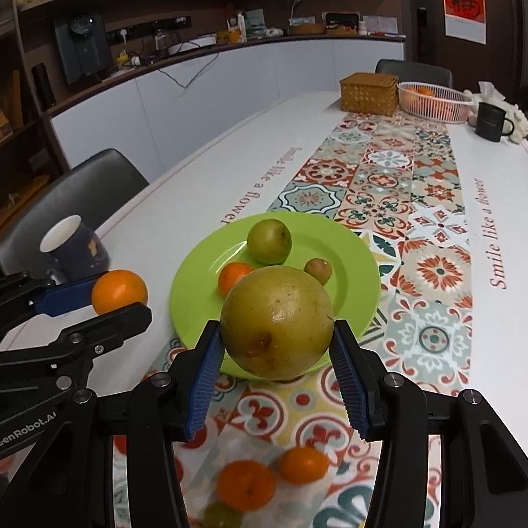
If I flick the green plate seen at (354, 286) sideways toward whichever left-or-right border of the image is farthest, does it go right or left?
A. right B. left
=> B. left
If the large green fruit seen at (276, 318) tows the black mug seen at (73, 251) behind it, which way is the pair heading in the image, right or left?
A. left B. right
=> B. right
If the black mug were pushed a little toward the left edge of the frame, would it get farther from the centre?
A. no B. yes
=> B. yes
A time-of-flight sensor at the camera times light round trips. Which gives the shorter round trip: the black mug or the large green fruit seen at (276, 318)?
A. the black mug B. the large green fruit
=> B. the large green fruit
